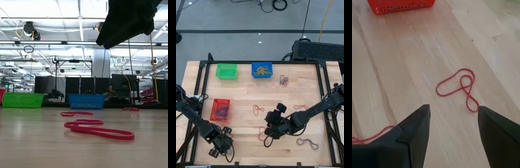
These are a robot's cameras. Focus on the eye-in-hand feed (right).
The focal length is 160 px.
Query: Quick one: how much further out is the point at (509,4) than the point at (367,32)? I need it in metres. Leave out the unit.
Result: 0.089
Query: Quick one: how much further out is the point at (400,22) than the point at (519,128)? I need it in metres. Leave out the unit.
Result: 0.248
Query: Quick one: how much further out is the point at (442,19) than the point at (427,68)? I need it in metres. Leave out the unit.
Result: 0.058
